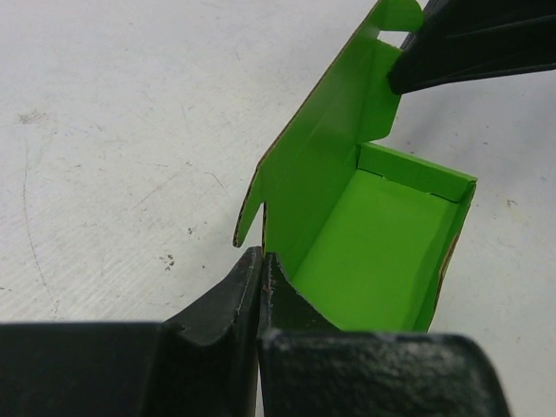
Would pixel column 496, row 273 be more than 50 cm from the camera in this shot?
No
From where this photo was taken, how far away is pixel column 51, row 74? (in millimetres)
Roughly 321 mm
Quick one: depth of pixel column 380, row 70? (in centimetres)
Roughly 20.5 cm
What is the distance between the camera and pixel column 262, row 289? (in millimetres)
Roughly 102 mm
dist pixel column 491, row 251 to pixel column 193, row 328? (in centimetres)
Roughly 26.2 cm
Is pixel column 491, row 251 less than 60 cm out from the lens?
Yes
